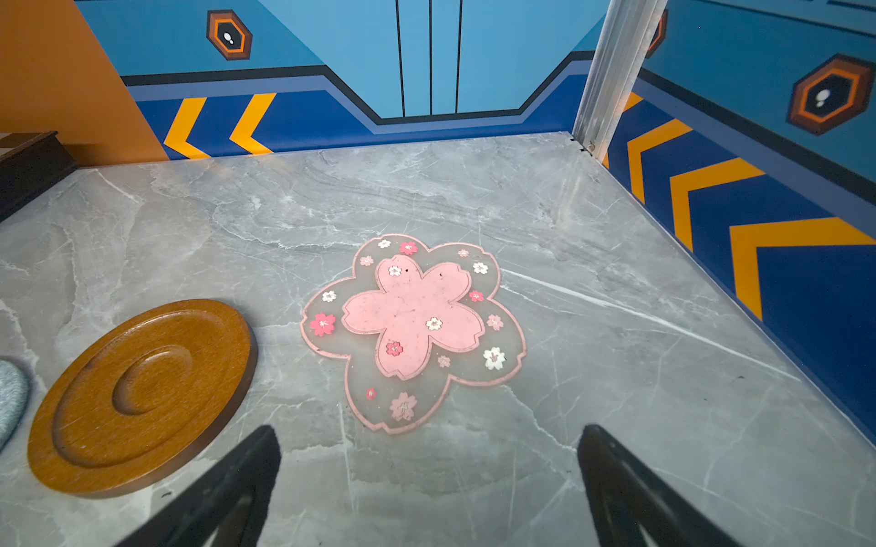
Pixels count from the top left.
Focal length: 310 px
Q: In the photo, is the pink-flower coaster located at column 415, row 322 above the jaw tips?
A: yes
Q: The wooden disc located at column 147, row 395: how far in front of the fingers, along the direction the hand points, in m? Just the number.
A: 0.070
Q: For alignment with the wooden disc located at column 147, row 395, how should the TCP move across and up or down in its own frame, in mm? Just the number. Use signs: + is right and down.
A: (-171, 60)
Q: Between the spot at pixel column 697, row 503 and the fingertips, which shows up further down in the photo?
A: the spot at pixel column 697, row 503
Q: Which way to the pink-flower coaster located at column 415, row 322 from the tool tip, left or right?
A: left
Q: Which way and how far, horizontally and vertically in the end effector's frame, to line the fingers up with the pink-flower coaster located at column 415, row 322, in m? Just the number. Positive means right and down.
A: (-0.011, 0.042)
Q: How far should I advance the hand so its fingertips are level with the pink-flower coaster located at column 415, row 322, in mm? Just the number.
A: 117
